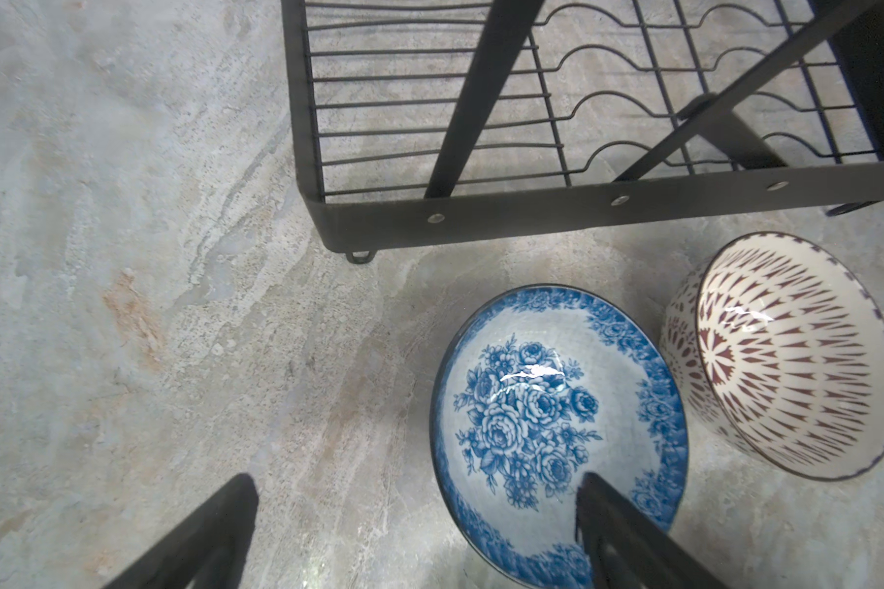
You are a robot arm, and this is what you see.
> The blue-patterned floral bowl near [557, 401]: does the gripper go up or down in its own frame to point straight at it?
Down.
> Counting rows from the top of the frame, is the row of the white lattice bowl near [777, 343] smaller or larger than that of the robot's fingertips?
Smaller.
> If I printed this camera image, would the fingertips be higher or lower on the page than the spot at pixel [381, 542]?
Higher.
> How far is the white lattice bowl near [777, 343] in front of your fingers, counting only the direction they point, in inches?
4.3 inches.
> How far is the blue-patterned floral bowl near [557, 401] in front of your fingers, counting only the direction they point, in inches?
3.1 inches.
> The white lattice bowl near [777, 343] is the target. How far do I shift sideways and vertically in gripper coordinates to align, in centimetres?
Right: 22.6 centimetres and down: 2.7 centimetres.
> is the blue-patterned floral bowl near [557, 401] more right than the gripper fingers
Yes.
